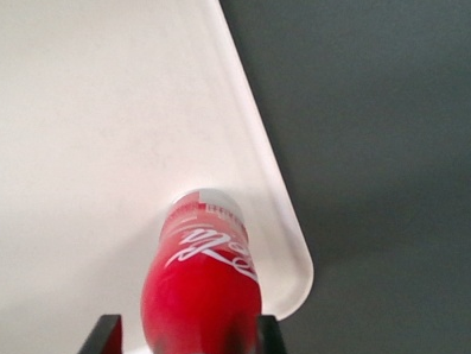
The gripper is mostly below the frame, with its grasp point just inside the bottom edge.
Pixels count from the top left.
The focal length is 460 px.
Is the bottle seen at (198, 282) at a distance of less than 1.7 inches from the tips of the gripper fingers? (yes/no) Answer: yes
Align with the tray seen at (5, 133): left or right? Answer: left
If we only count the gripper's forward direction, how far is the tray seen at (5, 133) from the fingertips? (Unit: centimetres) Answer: 12.7 centimetres
